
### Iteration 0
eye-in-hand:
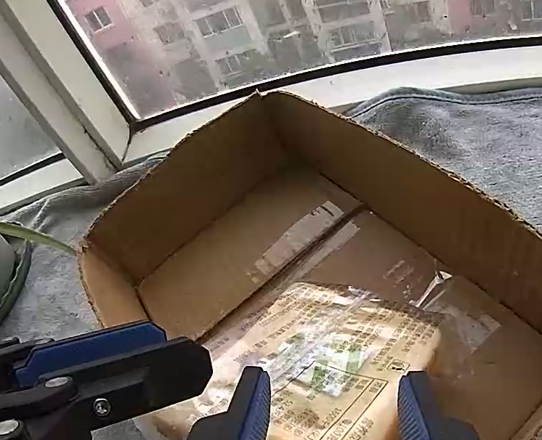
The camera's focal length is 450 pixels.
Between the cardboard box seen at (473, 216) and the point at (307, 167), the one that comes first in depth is the cardboard box seen at (473, 216).

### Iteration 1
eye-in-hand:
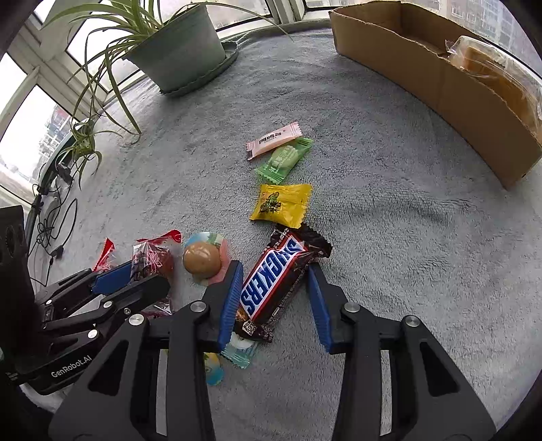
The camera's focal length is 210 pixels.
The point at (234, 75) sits 235 mm from the camera.
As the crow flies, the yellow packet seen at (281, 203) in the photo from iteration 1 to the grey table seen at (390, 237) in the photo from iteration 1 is 72 mm.

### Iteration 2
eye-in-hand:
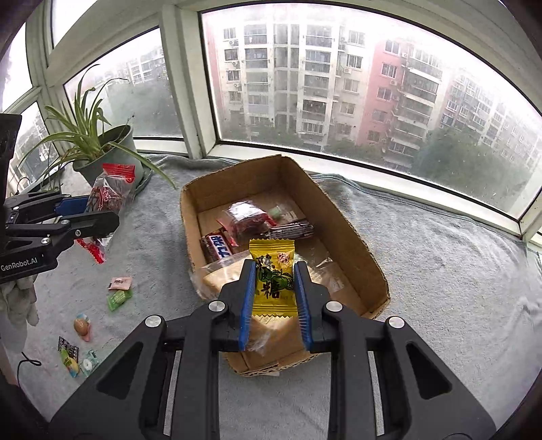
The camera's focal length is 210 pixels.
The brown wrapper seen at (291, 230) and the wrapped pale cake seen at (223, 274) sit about 118 mm from each other.
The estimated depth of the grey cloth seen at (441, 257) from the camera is 251 mm.

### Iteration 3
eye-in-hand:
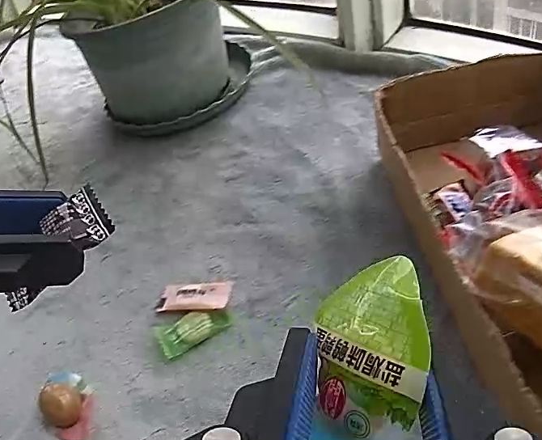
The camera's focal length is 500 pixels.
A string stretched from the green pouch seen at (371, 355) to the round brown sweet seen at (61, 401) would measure 229 mm.
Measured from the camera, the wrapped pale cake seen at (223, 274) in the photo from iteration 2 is 166 mm away.
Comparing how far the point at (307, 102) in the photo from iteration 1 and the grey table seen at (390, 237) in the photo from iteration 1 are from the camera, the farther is the point at (307, 102) in the photo from iteration 1.
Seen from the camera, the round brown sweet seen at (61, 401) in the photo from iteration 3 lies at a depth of 262 mm.
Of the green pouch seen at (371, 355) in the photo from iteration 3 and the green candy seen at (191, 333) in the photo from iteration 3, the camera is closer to the green pouch.
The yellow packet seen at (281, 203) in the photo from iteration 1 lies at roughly 129 mm from the camera.
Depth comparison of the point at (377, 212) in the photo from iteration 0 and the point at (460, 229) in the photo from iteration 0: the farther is the point at (377, 212) in the photo from iteration 0.
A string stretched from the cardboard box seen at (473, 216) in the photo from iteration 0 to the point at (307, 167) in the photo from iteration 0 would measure 147 mm.
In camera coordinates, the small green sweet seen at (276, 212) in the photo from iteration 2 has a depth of 295 mm.
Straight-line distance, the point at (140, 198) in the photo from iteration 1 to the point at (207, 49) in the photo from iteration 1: 224 mm.
